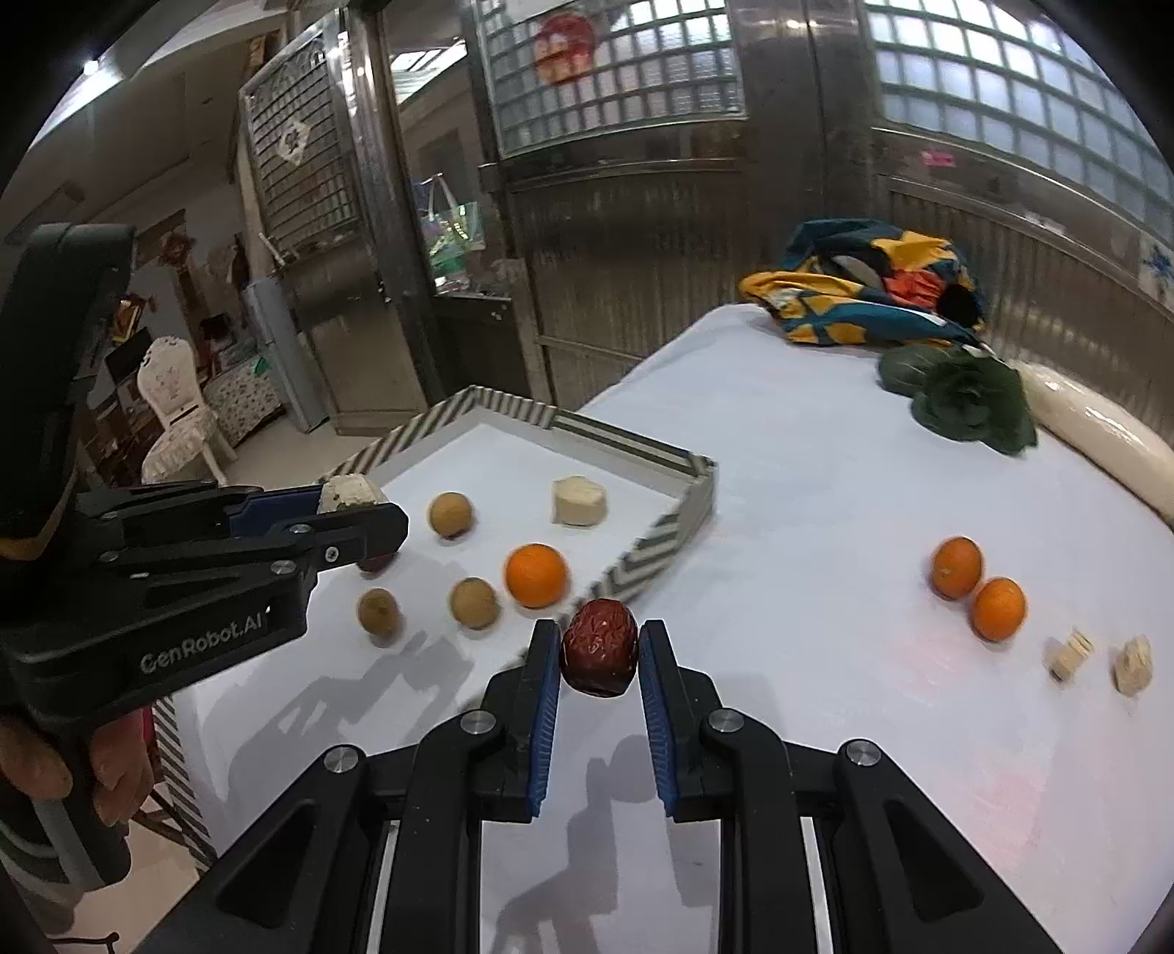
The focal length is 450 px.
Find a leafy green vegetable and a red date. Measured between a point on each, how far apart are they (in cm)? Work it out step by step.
Leafy green vegetable: pixel (902, 369), depth: about 33.2 cm
Red date: pixel (596, 657), depth: about 11.1 cm
Offset in the image plane: about 33.9 cm
Depth offset = 33.2 - 11.1 = 22.1 cm
Total distance = sqrt(offset in the image plane^2 + depth offset^2) = sqrt(33.9^2 + 22.1^2) = 40.5 cm
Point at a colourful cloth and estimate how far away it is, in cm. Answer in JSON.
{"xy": [874, 279], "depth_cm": 43.5}
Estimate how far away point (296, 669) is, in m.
0.21
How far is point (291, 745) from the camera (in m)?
0.17
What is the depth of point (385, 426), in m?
2.09
